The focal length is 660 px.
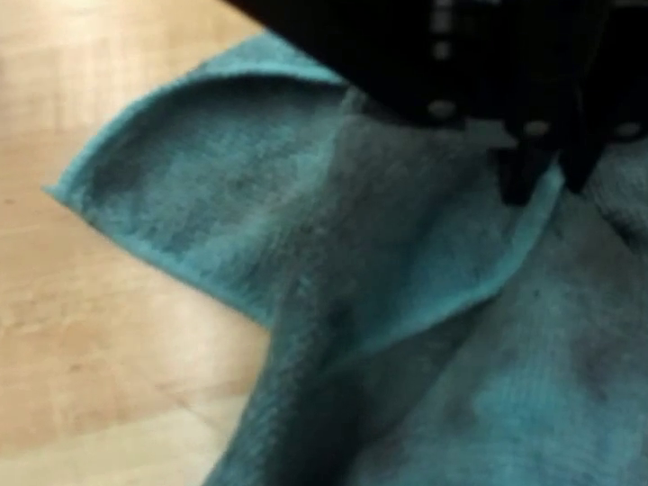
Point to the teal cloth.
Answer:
(589, 337)

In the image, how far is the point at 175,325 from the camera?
0.192 meters

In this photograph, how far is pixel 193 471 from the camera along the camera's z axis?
0.183m

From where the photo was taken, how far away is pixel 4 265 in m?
0.202

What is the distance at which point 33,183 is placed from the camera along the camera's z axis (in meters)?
0.207

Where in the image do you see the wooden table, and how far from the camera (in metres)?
[48,282], 0.199 metres

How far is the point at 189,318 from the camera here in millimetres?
192

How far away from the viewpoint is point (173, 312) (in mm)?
193

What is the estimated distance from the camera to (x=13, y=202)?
20.6cm
